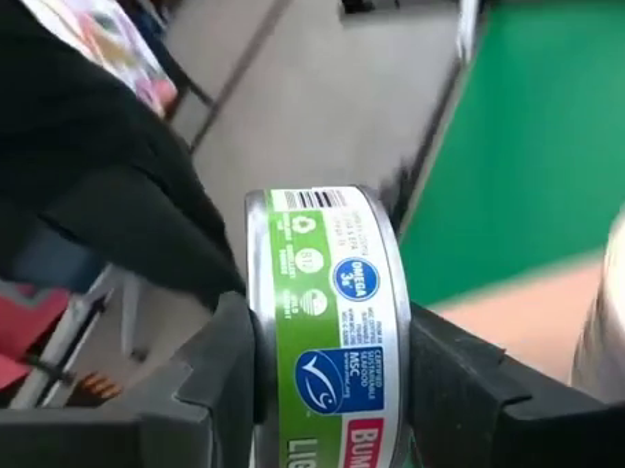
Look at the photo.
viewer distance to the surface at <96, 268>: 52.2 inches
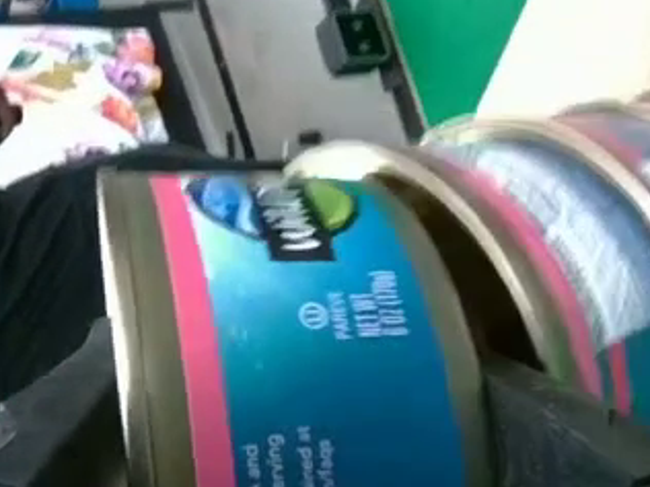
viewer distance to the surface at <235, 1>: 85.7 inches
